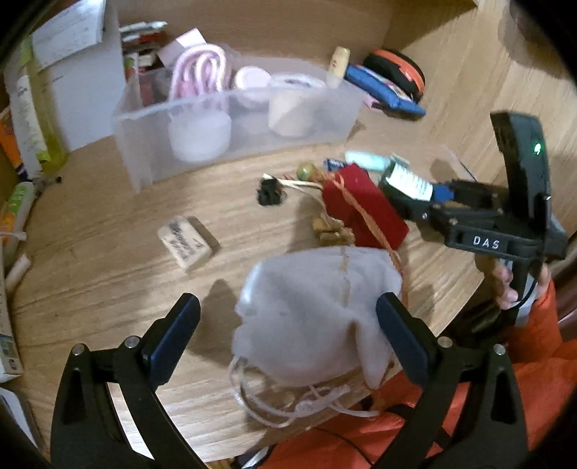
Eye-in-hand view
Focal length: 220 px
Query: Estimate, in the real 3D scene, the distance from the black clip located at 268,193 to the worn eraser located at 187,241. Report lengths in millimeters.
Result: Approximately 73 mm
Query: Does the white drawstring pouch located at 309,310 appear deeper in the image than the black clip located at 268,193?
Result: No
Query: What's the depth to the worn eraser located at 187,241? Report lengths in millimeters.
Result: Approximately 138 mm
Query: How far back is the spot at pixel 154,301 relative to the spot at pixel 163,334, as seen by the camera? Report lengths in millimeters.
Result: Approximately 53 mm
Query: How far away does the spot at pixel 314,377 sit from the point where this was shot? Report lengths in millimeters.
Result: Approximately 96 mm
